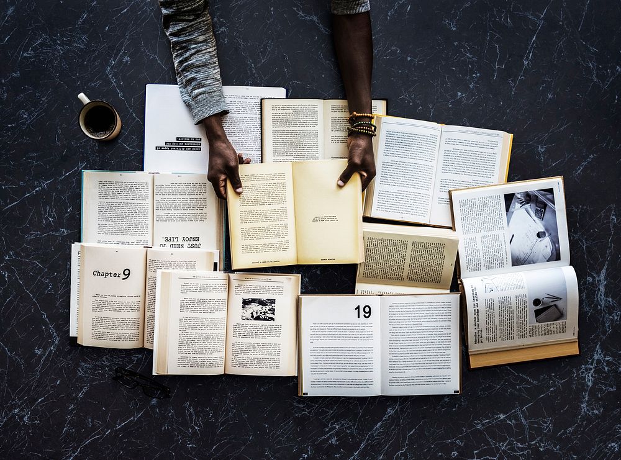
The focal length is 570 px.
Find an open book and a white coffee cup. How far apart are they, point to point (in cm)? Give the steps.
Open book: pixel (515, 272), depth ≈ 122.0 cm
White coffee cup: pixel (99, 119), depth ≈ 121.9 cm
Difference across the image ≈ 94.1 cm
Depth difference = 122.0 − 121.9 = 0.1 cm
Distance = √(difference across the image² + depth difference²) = √(94.1² + 0.1²) = 94.1 cm
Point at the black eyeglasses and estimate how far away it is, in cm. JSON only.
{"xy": [141, 382], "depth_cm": 122.6}
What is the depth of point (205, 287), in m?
1.201
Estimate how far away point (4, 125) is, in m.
1.246
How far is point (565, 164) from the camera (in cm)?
125.5
